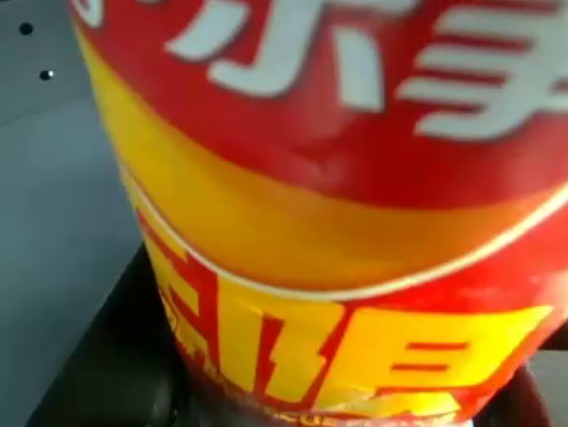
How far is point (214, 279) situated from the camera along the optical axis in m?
0.056

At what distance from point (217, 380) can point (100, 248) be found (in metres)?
0.137

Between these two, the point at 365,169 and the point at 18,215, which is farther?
the point at 18,215

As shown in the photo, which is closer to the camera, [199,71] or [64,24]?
[199,71]

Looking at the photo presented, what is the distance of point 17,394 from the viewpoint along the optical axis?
16.1 centimetres

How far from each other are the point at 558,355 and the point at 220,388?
56 millimetres

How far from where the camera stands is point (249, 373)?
6.7 centimetres

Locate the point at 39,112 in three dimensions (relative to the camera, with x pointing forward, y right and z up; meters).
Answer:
(0.234, -0.116, 0.048)

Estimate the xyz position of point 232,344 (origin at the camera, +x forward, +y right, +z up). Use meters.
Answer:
(0.064, -0.007, -0.017)

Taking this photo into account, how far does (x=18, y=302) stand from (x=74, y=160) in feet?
0.226

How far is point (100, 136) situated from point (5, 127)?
4.3 centimetres

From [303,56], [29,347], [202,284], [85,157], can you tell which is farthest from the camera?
[85,157]

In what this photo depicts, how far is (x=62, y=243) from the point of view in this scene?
0.195 metres

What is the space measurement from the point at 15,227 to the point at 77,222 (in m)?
0.024

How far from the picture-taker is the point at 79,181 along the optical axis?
21.3cm

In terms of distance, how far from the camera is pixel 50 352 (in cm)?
16.9

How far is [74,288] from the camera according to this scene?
0.184 meters

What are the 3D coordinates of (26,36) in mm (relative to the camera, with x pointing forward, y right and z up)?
(219, -115, 79)

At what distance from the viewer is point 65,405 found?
72mm

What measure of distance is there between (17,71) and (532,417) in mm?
239

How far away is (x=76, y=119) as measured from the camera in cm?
23.3

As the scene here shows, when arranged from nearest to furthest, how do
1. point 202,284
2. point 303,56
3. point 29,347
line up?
point 303,56, point 202,284, point 29,347
